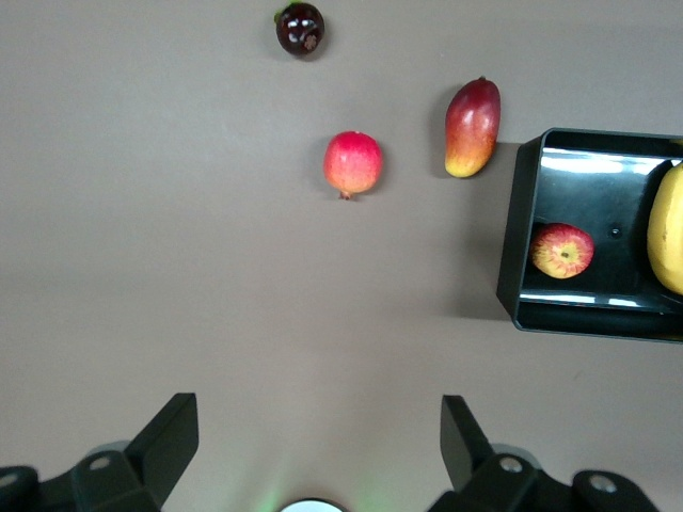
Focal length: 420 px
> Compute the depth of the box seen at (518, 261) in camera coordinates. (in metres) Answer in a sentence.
The camera is separated from the box seen at (518, 261) by 0.51 metres.
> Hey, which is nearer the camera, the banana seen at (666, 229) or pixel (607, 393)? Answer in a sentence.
Of the banana seen at (666, 229) and pixel (607, 393), the camera is closer to the banana seen at (666, 229).
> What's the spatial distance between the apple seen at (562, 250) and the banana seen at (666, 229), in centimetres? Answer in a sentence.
Between the apple seen at (562, 250) and the banana seen at (666, 229), the distance is 15 centimetres.
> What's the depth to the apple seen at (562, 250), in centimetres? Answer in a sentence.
In camera coordinates, the apple seen at (562, 250) has a depth of 52 centimetres.
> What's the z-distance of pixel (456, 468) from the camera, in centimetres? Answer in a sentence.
The range from the camera to pixel (456, 468) is 13 centimetres.
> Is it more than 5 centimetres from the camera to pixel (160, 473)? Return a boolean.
True
